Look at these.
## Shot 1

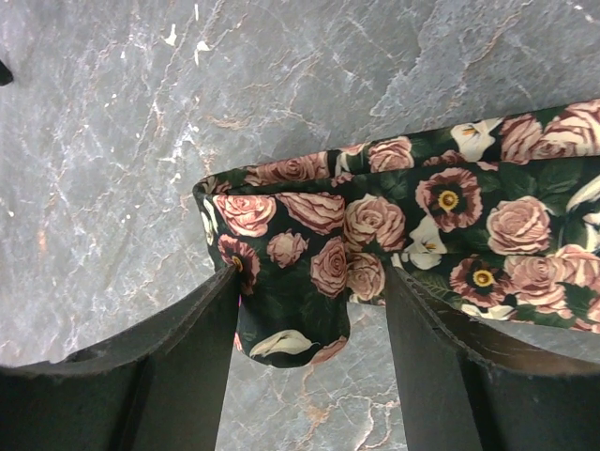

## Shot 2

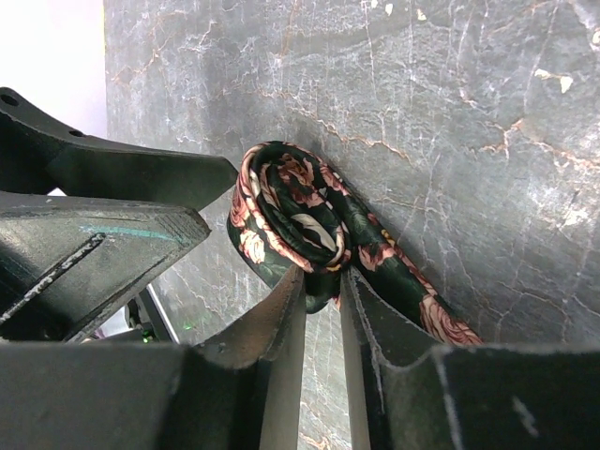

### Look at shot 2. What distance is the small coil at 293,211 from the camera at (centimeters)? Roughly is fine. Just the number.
14

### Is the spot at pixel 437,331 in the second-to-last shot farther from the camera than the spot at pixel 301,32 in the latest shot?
nope

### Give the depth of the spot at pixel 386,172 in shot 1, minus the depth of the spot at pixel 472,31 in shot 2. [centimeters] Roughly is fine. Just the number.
5

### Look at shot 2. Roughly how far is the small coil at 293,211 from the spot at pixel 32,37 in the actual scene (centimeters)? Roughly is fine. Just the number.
49

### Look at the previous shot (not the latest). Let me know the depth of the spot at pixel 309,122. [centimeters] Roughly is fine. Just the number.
18

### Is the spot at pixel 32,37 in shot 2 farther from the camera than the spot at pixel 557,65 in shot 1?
yep

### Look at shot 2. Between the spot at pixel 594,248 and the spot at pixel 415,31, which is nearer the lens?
spot at pixel 594,248

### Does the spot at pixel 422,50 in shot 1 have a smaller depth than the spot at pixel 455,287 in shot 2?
nope

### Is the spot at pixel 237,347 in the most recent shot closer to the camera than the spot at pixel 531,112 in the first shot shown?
yep

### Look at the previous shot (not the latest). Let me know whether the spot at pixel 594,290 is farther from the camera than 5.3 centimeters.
yep

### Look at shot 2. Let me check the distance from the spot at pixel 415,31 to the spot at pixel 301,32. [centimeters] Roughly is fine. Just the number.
6

